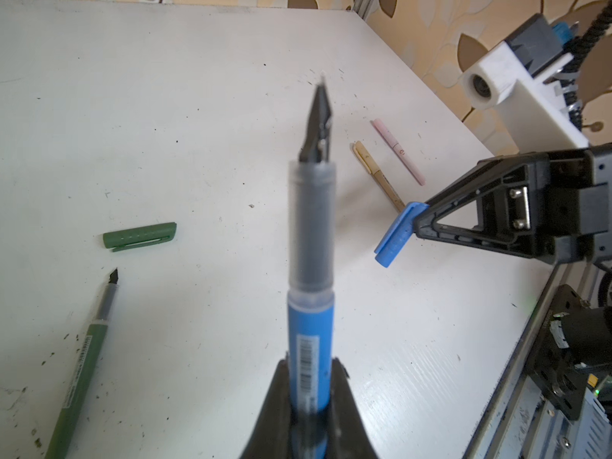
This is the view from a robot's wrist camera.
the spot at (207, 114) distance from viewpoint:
34.5 cm.
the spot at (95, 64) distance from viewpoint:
32.5 cm.
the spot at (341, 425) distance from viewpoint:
6.5 cm.
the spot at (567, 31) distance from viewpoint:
16.1 cm.
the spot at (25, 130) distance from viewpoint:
26.0 cm.
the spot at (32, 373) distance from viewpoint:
18.3 cm.
